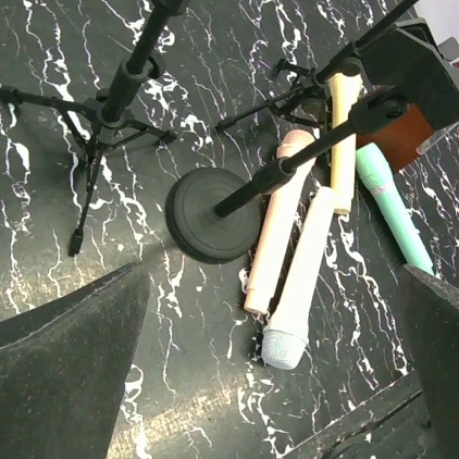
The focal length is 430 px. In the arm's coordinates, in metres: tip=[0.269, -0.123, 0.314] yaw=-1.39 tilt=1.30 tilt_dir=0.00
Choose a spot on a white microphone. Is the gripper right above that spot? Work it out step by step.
White microphone: pixel (284, 343)
Where the gripper would land: (94, 341)
Offset right in the picture ≈ 0.176 m
Offset up in the picture ≈ 0.006 m
Picture right, in the arm's axes = (cos(yaw), sin(yaw)) = (cos(-1.39), sin(-1.39)) = (0.180, -0.984)
Picture up, in the arm's axes = (-sin(yaw), cos(yaw)) = (0.984, 0.180)
Move = offset right × picture right + offset up × picture up = 0.176 × (0.180, -0.984) + 0.006 × (0.984, 0.180) = (0.038, -0.172) m
Goal = tip + move = (0.269, -0.123) + (0.038, -0.172) = (0.307, -0.295) m
Length of the move = √(0.038² + (-0.172)²) = 0.176 m
Lined up (within 0.02 m)? 0.176 ≥ 0.02, so no
